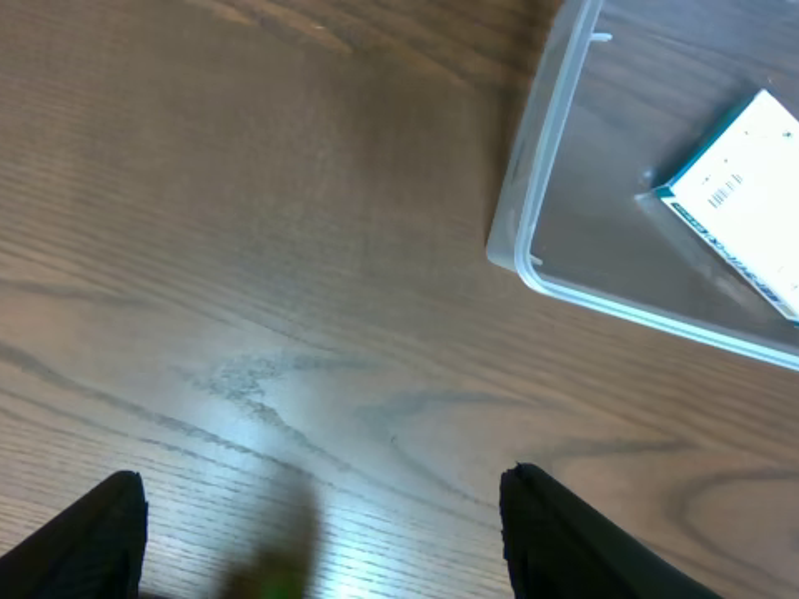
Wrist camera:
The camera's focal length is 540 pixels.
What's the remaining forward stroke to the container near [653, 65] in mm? The container is 291 millimetres ahead.
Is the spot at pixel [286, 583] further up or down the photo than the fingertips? In the photo, the spot at pixel [286, 583] appears further down.
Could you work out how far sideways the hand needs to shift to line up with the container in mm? 190 millimetres right or so.
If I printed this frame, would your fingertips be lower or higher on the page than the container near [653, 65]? The fingertips are lower in the frame.
